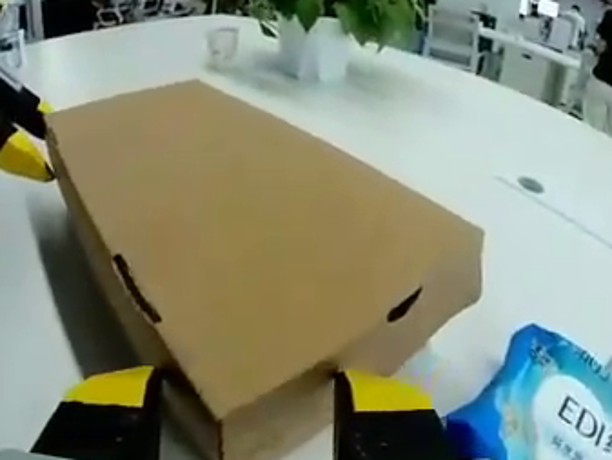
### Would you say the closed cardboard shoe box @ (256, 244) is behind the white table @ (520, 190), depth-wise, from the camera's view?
no

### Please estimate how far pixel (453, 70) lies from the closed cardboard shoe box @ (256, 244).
Between pixel (453, 70) and the closed cardboard shoe box @ (256, 244), the distance is 1053 millimeters.

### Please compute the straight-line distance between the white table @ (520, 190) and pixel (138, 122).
Between the white table @ (520, 190) and pixel (138, 122), the distance is 428 millimeters.

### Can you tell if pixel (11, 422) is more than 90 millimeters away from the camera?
yes

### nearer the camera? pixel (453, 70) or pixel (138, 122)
From the camera's viewpoint, the closer of pixel (453, 70) and pixel (138, 122) is pixel (138, 122).

